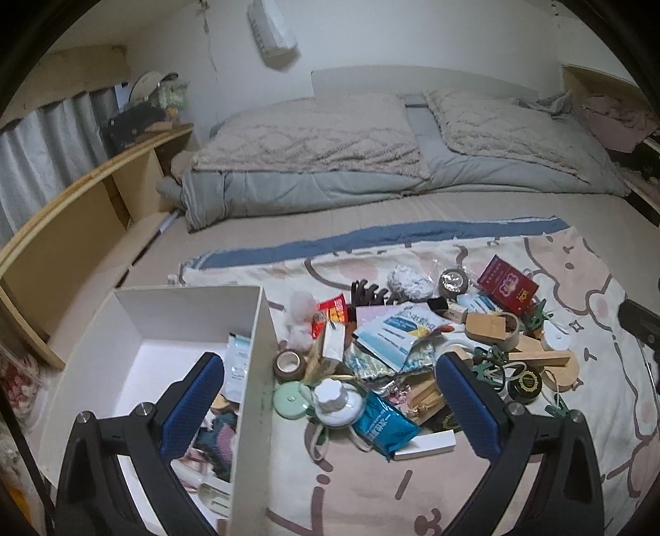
Pixel (318, 205) to pixel (204, 139), how far (mm)?
Answer:
752 mm
i need the depth for pixel (147, 153)
In mm, please.
Answer:
638 mm
Which of these is closer to the viewer: pixel (204, 139) or pixel (318, 205)?
Answer:
Pixel (318, 205)
Calculate the distance from pixel (392, 136) to pixel (262, 289). In mm, please.
Answer:
624 mm
Which is the more faraway one, pixel (392, 136) or pixel (262, 289)?
Answer:
Pixel (392, 136)
Guess how far pixel (345, 277) is from the lens. In mm, please.
Answer:
421 mm
what is distance between pixel (345, 277) and pixel (167, 242)
In mm, please.
Answer:
581 mm
